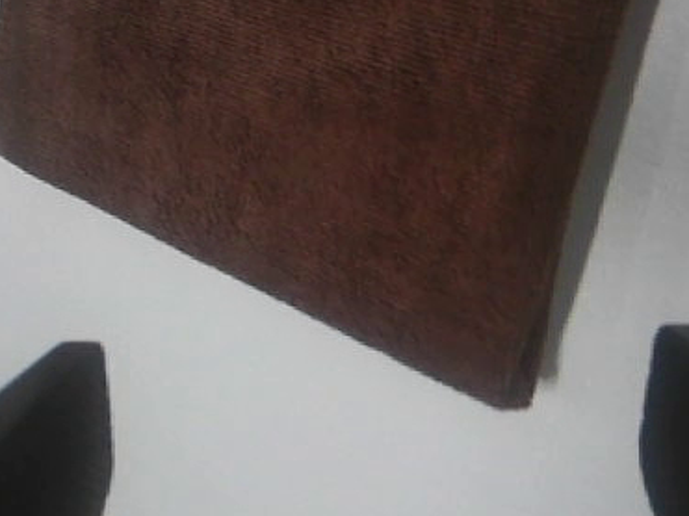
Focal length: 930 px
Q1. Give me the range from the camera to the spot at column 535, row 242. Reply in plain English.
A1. It's roughly 17.5 cm from the lens.

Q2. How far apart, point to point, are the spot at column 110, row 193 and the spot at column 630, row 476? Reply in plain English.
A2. 14.5 cm

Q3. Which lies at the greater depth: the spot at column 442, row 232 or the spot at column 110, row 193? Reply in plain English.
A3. The spot at column 110, row 193 is the farther one.

